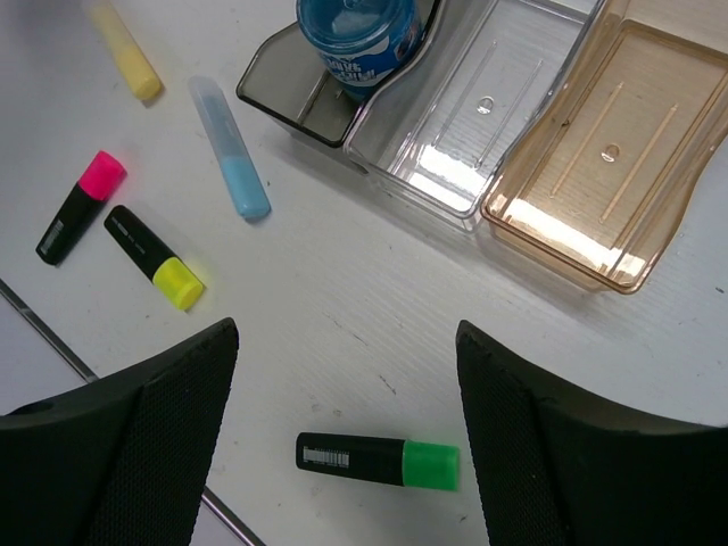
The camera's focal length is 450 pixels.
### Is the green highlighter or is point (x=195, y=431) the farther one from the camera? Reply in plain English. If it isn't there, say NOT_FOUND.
The green highlighter is farther.

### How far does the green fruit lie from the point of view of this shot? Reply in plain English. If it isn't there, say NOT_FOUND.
NOT_FOUND

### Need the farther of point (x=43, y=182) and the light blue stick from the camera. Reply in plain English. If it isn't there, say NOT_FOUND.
Farther: point (x=43, y=182)

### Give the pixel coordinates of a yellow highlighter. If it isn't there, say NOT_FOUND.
(x=155, y=256)

